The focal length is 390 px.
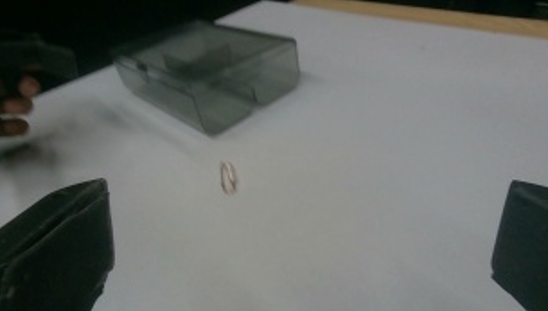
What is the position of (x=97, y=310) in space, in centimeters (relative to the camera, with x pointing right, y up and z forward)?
(-10.3, -9.0, 22.0)

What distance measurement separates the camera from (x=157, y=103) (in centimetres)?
41.4

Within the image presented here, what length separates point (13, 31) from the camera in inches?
13.82

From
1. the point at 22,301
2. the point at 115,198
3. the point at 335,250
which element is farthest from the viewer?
the point at 115,198

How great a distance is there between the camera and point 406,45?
440mm

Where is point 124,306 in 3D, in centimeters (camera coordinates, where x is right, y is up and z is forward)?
(-8.6, -8.8, 22.0)

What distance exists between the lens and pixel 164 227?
0.269m

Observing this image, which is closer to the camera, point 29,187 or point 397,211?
point 397,211

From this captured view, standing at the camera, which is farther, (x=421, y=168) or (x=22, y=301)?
(x=421, y=168)

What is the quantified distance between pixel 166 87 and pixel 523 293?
33.2 centimetres

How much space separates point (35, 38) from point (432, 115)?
1.158ft

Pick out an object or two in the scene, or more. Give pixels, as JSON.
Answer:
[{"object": "bracelet", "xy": [229, 177]}]

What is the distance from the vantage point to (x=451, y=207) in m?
0.238

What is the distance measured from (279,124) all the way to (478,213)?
7.05 inches

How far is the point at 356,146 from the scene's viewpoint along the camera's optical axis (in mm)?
306

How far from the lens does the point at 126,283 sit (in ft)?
0.766

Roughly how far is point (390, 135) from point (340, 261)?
0.422ft

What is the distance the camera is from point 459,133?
29.6 cm
